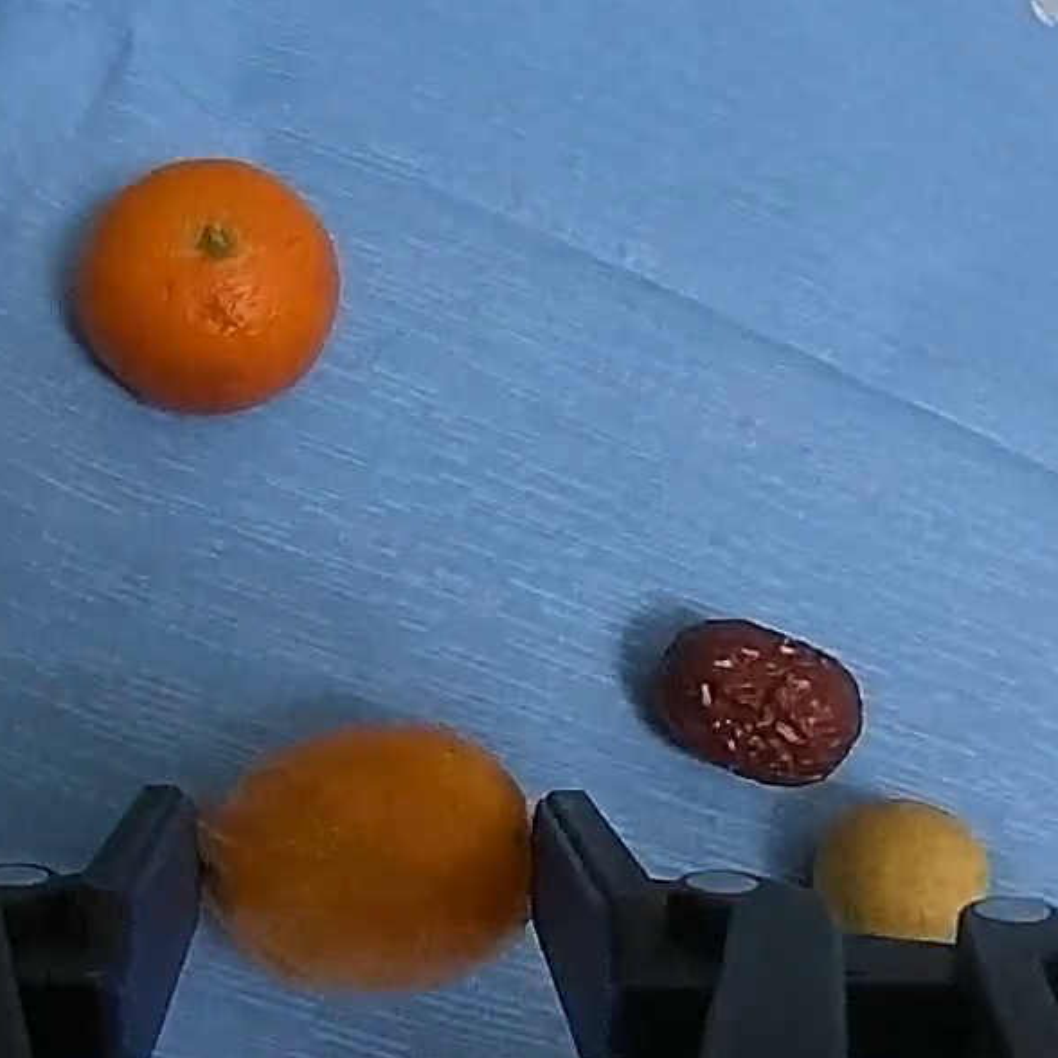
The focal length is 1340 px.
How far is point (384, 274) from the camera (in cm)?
22.6
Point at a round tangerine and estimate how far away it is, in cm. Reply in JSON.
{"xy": [206, 308], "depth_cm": 18.8}
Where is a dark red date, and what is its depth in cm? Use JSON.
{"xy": [760, 699], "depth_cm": 19.4}
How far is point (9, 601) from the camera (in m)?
0.189
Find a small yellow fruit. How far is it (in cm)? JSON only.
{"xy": [896, 864], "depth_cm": 18.7}
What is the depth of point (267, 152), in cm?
22.7
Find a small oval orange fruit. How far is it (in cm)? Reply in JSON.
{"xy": [371, 855], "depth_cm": 14.3}
